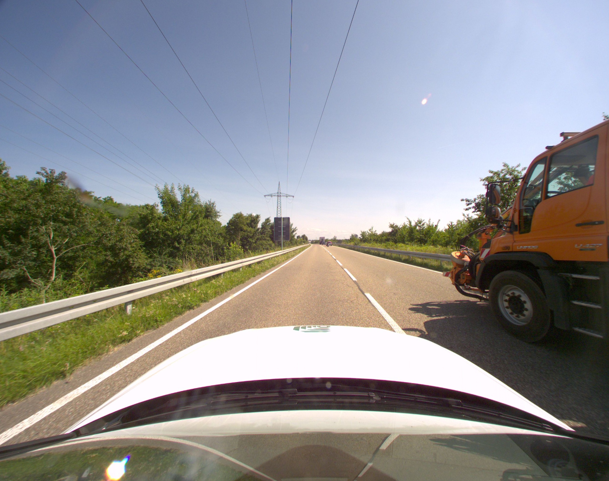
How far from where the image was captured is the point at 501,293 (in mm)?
3759

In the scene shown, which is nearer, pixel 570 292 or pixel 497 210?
pixel 570 292

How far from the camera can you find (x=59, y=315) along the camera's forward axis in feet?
10.0

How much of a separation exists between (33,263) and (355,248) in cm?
3490

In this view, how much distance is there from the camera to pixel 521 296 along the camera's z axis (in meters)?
3.42

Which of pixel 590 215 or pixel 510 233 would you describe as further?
pixel 510 233

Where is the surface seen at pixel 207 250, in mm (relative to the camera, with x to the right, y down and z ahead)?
(-12075, 1289, 27064)

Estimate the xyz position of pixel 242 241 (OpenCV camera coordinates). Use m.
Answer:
(-10.95, 0.40, 37.57)

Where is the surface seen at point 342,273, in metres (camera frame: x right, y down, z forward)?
(1.57, 1.59, 10.70)

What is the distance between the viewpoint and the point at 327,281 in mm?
8531

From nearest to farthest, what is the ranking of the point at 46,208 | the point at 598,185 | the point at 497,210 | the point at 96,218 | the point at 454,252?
1. the point at 598,185
2. the point at 497,210
3. the point at 454,252
4. the point at 46,208
5. the point at 96,218

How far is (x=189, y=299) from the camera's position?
206 inches

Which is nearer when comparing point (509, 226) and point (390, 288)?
point (509, 226)

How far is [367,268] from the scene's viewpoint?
40.9ft

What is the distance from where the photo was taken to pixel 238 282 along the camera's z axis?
26.6 ft

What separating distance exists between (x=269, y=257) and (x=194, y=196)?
8441 mm

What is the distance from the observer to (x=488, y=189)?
380 cm

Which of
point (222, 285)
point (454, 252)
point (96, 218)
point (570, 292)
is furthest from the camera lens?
point (96, 218)

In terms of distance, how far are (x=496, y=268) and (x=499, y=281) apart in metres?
0.54

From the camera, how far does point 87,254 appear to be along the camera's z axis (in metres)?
11.6

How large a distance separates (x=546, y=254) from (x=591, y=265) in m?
0.42

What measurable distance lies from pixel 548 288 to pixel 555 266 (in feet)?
1.14

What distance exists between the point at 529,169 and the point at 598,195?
102 cm
